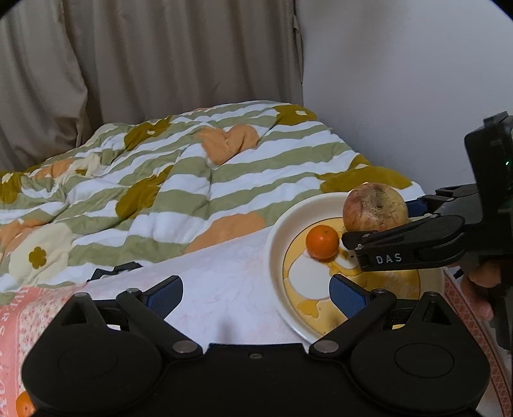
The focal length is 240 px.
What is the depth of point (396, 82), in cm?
59.2
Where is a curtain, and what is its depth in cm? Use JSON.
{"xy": [144, 64], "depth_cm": 90.0}
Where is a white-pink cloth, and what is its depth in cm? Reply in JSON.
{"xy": [218, 282], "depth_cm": 24.9}
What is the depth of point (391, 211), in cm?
20.4
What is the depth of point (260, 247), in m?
0.281
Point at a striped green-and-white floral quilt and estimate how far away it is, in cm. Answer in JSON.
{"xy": [160, 186], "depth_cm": 61.2}
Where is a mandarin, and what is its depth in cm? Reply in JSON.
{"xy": [322, 242], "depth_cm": 24.1}
